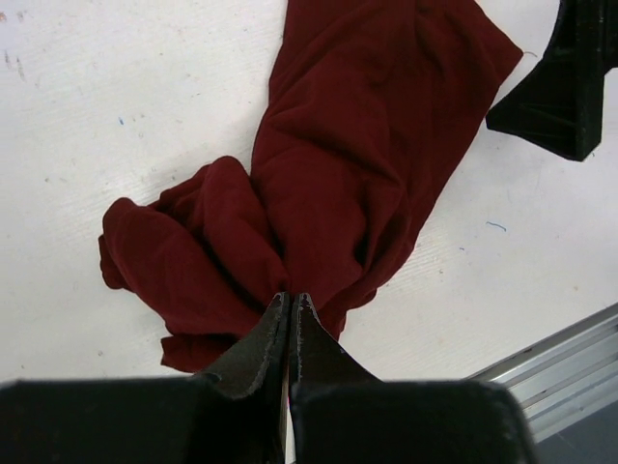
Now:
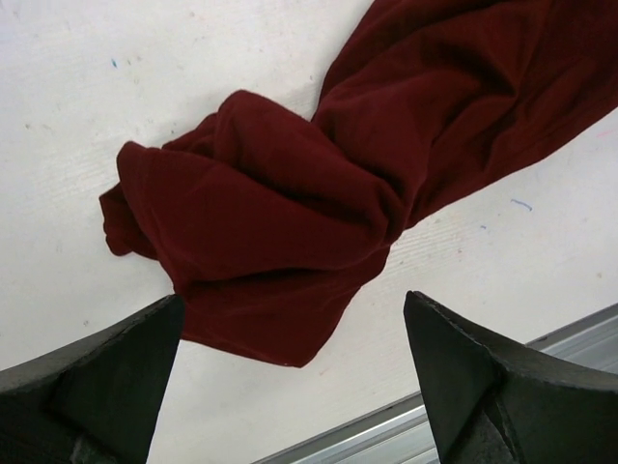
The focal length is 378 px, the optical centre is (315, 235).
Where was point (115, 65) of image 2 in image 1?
[122, 122]
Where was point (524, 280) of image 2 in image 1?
[505, 296]
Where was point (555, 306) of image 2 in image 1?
[536, 319]
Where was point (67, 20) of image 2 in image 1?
[80, 88]
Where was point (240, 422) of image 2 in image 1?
hidden
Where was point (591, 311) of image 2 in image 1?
[571, 322]
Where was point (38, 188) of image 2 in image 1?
[56, 233]
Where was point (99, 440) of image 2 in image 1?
on the gripper
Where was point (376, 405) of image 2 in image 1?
hidden
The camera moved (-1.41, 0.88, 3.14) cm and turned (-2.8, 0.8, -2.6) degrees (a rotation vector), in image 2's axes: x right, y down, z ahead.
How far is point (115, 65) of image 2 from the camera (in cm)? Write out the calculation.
Same point in image 1: (122, 122)
Lens distortion: small
Without the rotation = (122, 122) rotated by (2.8, -0.8, 2.6) degrees = (118, 92)
Disparity in y = 92 − 65 = 27 px
Pixels from centre = 92 − 235 = -143 px
Depth = (focal length × move down − pixels from centre × move ahead) / disparity = (378 × 0.88 − (-143) × 3.14) / 27 = (332.64 − (-449.02)) / 27 = 781.66 / 27 = 29.0 cm
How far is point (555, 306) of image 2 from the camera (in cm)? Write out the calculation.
Same point in image 1: (536, 319)
Lens distortion: small
Without the rotation = (536, 319) rotated by (2.8, -0.8, 2.6) degrees = (523, 309)
Disparity in x = 523 − 555 = -32 px
Pixels from centre = 523 − 315 = 208 px
Depth = (focal length × move right − pixels from centre × move ahead) / disparity = (378 × (-1.41) − 208 × 3.14) / (-32) = (-532.98 − 653.12) / (-32) = -1186.1 / (-32) = 37.1 cm
